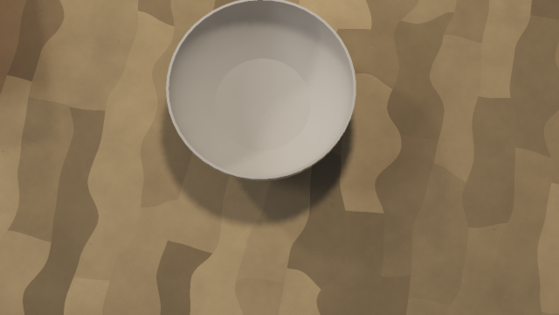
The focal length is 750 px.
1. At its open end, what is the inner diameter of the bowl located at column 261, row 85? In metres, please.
0.168 m.
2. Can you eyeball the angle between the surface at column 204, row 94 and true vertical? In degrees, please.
56°.
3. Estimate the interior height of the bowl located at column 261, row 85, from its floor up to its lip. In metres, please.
0.056 m.
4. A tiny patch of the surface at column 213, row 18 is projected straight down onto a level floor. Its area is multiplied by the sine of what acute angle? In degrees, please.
8°.
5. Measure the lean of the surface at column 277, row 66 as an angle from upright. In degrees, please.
90°.
